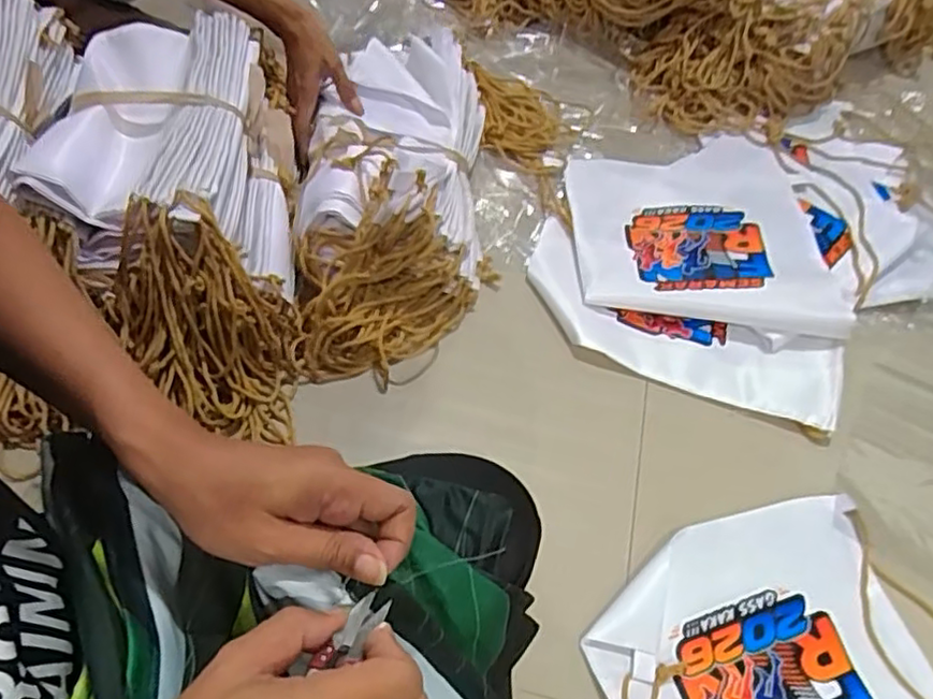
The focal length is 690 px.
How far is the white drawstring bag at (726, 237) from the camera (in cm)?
92.1
